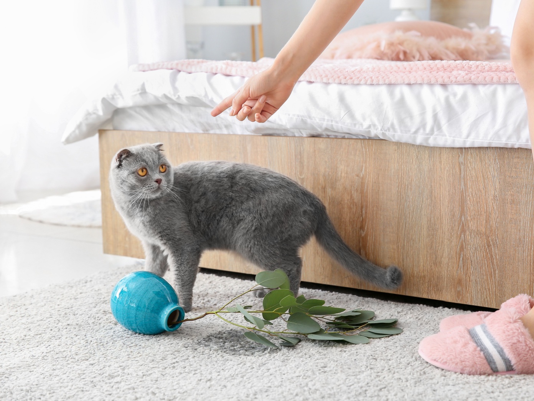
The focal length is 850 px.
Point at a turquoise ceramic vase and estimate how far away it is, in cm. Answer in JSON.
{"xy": [146, 304], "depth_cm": 146.7}
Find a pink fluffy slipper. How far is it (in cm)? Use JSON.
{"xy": [494, 346], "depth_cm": 132.0}
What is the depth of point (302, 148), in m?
1.760
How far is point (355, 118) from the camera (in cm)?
164.3
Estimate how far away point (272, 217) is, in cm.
162.5
